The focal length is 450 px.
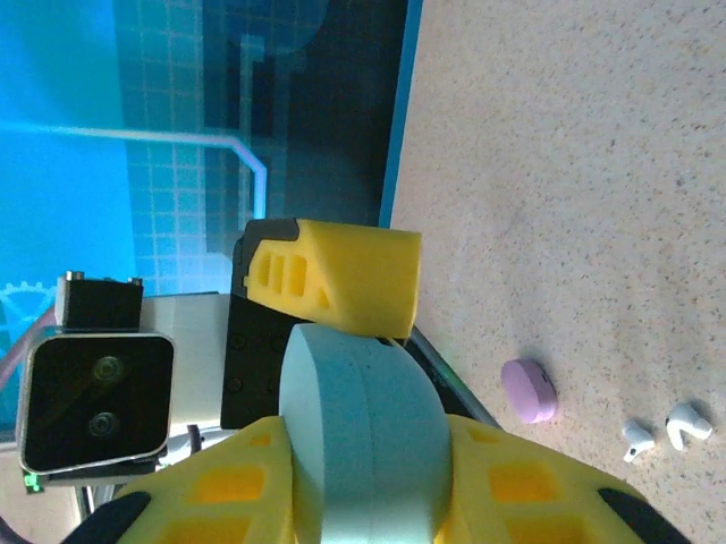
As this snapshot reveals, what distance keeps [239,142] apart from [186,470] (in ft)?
2.259

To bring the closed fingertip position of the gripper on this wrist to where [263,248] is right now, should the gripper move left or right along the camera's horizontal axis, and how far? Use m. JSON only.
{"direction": "left", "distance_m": 0.031}

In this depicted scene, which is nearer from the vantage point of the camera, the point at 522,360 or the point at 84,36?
the point at 522,360

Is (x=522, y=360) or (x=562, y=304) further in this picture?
(x=522, y=360)

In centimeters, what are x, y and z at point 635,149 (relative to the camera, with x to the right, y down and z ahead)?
(19.6, -9.2, 31.8)

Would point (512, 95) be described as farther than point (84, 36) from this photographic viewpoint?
No

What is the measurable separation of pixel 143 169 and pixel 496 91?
514 mm

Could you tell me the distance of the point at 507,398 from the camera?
0.424m

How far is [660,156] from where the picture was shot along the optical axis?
11.83 inches

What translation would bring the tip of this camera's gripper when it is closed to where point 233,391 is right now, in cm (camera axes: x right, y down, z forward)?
(-5.0, 0.8, 6.9)

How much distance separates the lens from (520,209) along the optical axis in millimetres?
438

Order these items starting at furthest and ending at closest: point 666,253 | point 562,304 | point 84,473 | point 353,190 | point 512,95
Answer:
point 353,190 → point 512,95 → point 562,304 → point 666,253 → point 84,473

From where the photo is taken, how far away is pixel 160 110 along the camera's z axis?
0.642 meters

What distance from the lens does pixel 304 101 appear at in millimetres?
698

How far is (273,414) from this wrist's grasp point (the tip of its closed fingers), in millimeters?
83

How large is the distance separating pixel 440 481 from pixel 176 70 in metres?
0.704

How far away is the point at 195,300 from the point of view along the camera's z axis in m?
0.175

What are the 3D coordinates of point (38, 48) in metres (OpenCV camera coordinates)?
(-0.425, -0.297, 0.572)

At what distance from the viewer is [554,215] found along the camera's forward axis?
1.296 feet

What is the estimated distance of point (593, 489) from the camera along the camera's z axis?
0.063 metres

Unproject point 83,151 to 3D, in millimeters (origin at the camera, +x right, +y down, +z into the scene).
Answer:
(-404, -180, 632)

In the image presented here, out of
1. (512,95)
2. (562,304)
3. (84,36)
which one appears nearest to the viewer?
(562,304)

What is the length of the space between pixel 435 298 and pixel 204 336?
1.499ft

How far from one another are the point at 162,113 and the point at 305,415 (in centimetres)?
68.6

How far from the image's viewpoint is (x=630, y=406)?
0.326m

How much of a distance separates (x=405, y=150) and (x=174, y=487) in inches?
26.06

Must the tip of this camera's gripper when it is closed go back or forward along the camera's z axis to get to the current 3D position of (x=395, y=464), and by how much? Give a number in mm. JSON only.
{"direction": "back", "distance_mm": 21}
